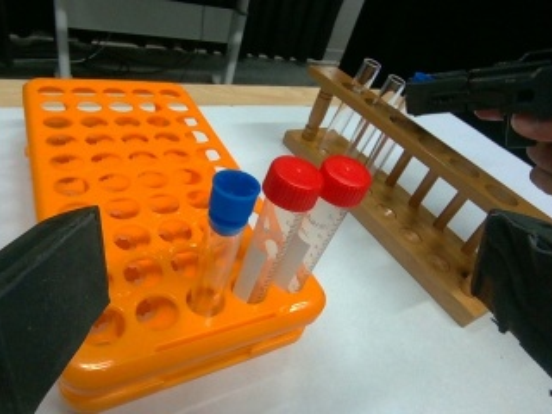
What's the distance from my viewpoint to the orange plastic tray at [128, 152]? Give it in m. Approx. 0.240 m.
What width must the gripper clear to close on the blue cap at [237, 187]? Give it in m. Approx. 0.014 m.
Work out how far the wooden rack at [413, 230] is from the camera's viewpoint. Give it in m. Approx. 0.314 m.
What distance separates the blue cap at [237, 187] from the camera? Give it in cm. Approx. 12.8 cm.
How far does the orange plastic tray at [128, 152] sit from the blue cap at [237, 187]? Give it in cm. Approx. 13.8 cm.
